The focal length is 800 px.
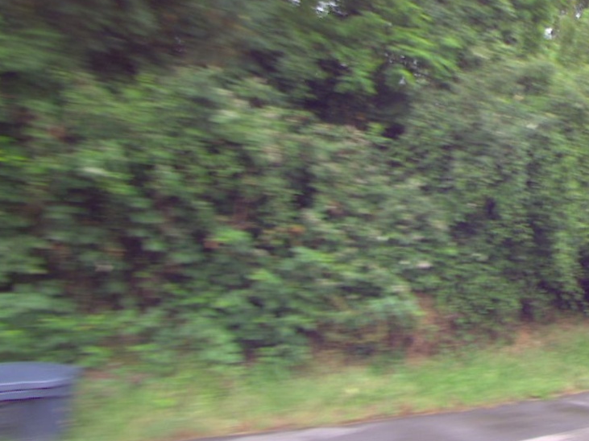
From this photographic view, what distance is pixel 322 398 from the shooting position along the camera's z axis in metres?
8.35

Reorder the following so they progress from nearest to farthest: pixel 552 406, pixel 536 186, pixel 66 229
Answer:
1. pixel 552 406
2. pixel 66 229
3. pixel 536 186

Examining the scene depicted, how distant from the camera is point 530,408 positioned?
27.3 ft

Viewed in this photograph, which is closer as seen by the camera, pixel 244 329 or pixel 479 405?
pixel 479 405

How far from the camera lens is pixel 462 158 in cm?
1088

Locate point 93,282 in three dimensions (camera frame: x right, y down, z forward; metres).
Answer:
(-2.40, 0.74, 10.24)

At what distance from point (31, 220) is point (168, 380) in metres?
2.68

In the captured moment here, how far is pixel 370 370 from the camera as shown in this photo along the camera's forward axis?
381 inches

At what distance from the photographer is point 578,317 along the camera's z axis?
1324cm

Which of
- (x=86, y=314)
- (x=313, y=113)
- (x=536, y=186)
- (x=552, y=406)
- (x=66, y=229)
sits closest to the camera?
(x=552, y=406)

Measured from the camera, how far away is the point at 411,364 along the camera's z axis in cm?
981

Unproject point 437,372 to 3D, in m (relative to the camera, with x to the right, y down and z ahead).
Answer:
(1.70, 1.73, 9.28)

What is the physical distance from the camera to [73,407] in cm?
791

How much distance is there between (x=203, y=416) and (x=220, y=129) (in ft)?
9.56

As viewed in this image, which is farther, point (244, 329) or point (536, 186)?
point (536, 186)

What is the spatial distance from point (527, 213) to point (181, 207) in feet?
16.4

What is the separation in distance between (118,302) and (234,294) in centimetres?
147

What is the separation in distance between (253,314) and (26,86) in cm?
334

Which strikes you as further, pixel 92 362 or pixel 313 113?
pixel 313 113

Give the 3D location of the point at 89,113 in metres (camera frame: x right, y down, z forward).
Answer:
(-2.07, -1.06, 8.89)

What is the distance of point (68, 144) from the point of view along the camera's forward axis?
911 cm

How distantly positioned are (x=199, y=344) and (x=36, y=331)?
1.84m

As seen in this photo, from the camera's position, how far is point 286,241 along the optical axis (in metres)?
10.5
